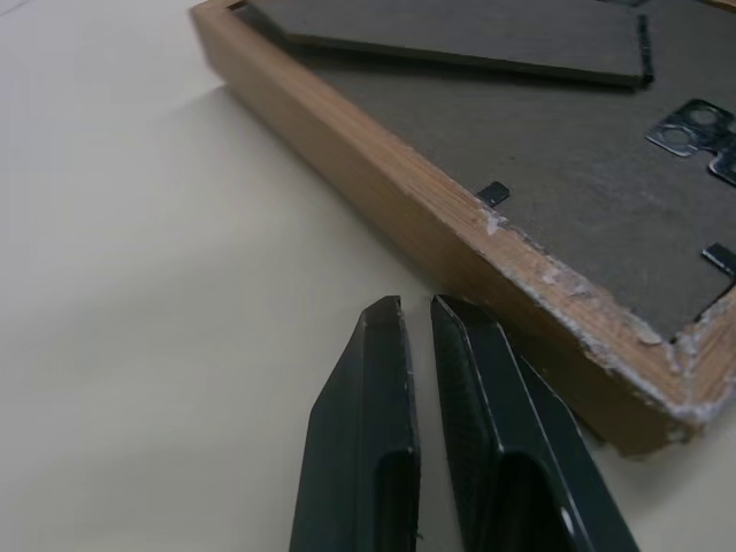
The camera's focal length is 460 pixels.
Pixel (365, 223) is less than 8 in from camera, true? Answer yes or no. yes
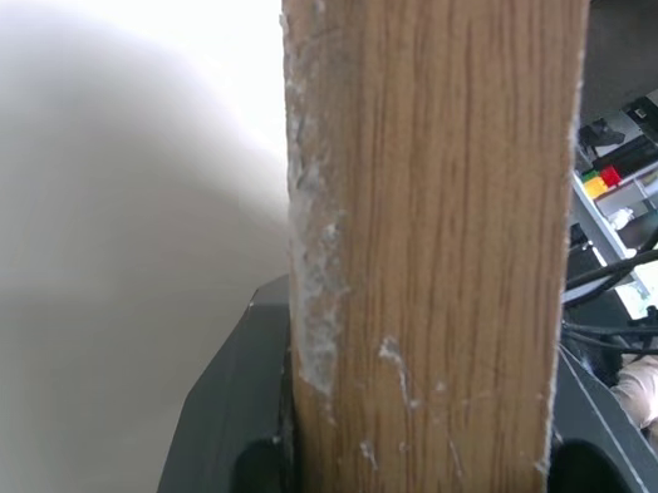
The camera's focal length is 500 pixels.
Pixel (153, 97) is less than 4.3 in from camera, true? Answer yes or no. no
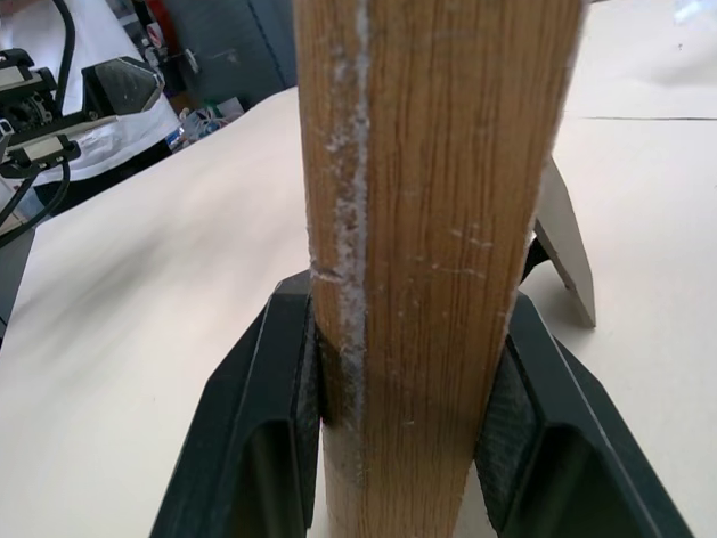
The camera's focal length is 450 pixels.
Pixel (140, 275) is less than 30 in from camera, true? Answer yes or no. yes
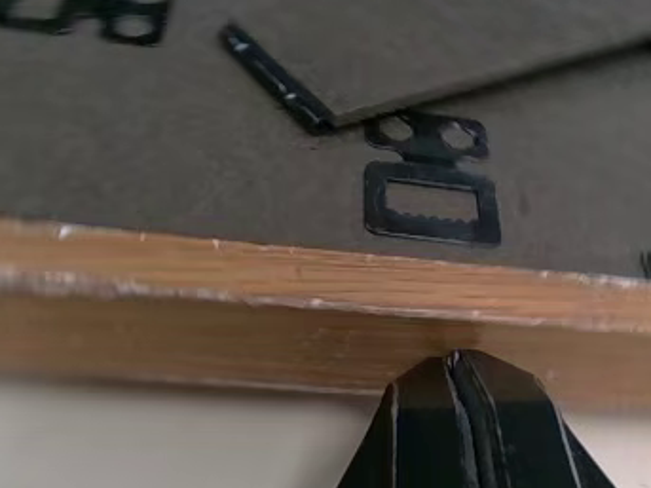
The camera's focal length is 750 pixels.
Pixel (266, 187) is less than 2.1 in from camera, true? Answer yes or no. no
